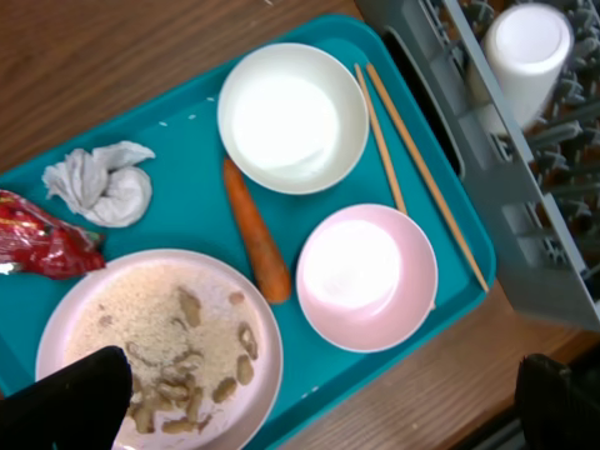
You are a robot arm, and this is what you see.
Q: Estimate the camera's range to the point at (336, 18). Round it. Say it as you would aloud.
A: thirty-six centimetres
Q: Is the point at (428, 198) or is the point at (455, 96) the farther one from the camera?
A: the point at (428, 198)
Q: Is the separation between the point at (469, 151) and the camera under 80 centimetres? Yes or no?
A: yes
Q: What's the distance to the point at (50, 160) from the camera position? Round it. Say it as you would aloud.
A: thirty-three centimetres
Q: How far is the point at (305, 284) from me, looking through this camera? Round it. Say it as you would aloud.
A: thirty-three centimetres
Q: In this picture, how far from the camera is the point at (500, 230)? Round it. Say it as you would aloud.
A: thirty-six centimetres
